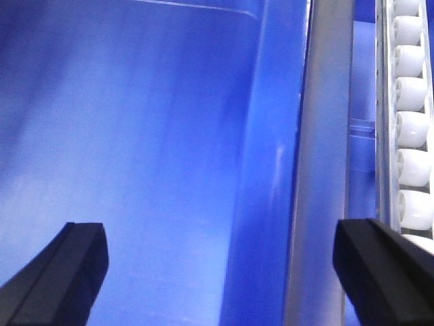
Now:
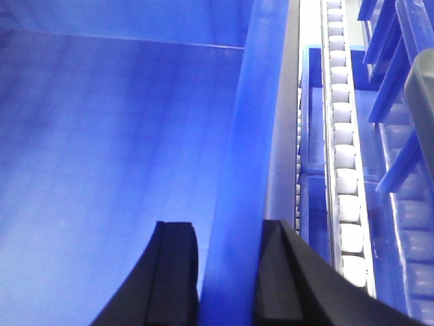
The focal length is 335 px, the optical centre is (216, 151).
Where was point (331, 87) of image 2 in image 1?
[395, 21]
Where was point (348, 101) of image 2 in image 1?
[419, 44]
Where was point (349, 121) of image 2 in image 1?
[419, 75]
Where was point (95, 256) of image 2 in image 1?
out of view
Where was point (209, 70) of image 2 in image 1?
out of view
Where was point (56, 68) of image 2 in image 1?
out of view
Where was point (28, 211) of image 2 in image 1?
out of view
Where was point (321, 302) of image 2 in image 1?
on the gripper
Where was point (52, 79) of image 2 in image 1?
out of view
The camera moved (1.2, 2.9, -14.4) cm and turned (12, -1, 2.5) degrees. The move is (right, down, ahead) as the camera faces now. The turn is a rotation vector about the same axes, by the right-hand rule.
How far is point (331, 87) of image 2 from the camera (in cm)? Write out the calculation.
Same point in image 1: (395, 21)
Lens distortion: small
Corrected for the turn = (395, 21) rotated by (-12, 1, -2.5) degrees = (388, 89)
Disparity in x = 388 - 331 = 57 px
Pixels from centre = 388 - 216 = 172 px
Depth = (focal length * move right - pixels from centre * move ahead) / disparity = (335 * 1.2 - 172 * (-14.4)) / 57 = (402 - (-2476.8)) / 57 = 2878.8 / 57 = 50.5 cm
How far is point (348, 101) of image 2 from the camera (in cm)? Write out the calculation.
Same point in image 1: (419, 44)
Lens distortion: small
Corrected for the turn = (419, 44) rotated by (-12, 1, -2.5) degrees = (414, 108)
Disparity in x = 414 - 348 = 66 px
Pixels from centre = 414 - 216 = 198 px
Depth = (focal length * move right - pixels from centre * move ahead) / disparity = (335 * 1.2 - 198 * (-14.4)) / 66 = (402 - (-2851.2)) / 66 = 3253.2 / 66 = 49.3 cm
